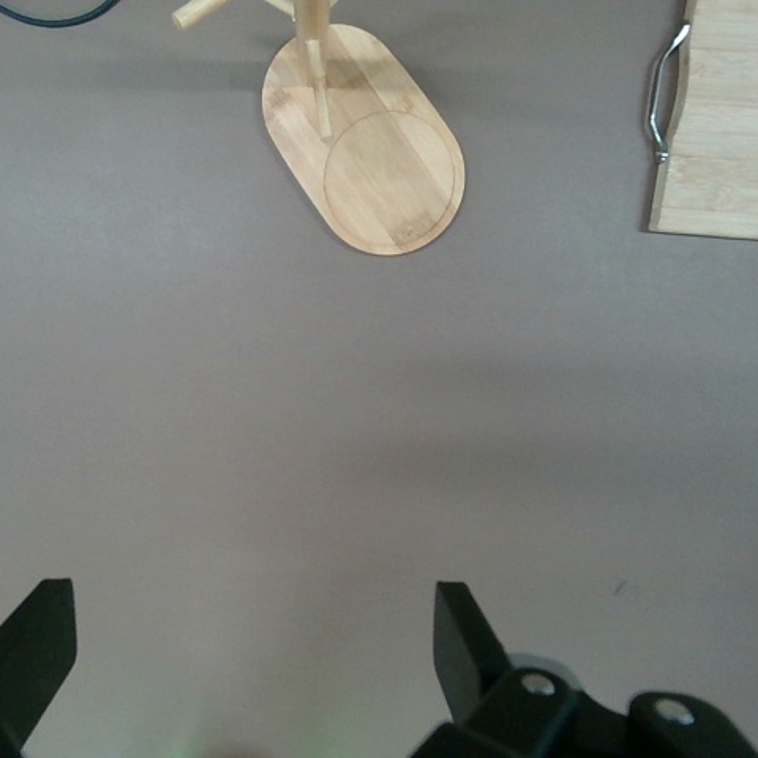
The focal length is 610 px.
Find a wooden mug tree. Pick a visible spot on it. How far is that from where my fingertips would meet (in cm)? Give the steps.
Where the fingertips would meet: pixel (253, 617), depth ≈ 16.4 cm
Wooden mug tree: pixel (359, 135), depth ≈ 55.5 cm
Ahead = object depth - fingertip depth = 55.5 - 16.4 = 39.1 cm
Right of the fingertips ≈ 7.1 cm
Down from the fingertips ≈ -29.0 cm
Total distance = √(ahead² + right² + down²) = √(39.1² + 7.1² + (-29.0)²) = 49.2 cm
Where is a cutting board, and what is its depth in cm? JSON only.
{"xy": [724, 182], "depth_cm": 54.6}
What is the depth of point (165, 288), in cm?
59.2
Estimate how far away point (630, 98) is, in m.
0.55
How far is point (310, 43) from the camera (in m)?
0.44
